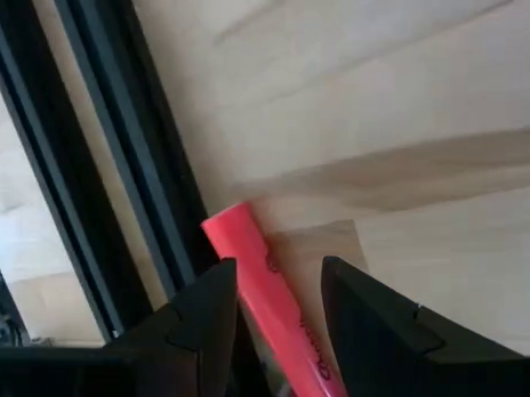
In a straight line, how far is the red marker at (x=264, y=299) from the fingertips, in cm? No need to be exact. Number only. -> 3
